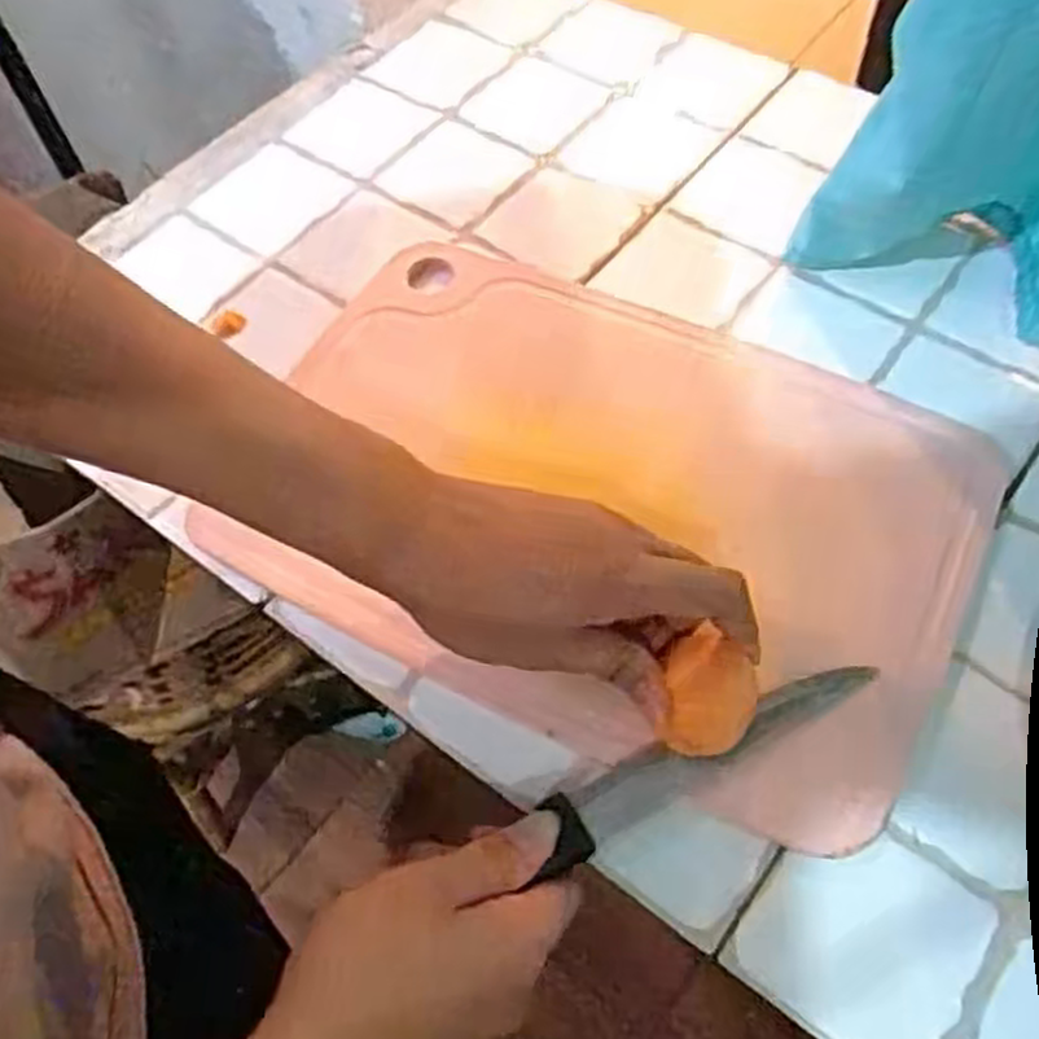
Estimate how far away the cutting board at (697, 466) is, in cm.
48.5
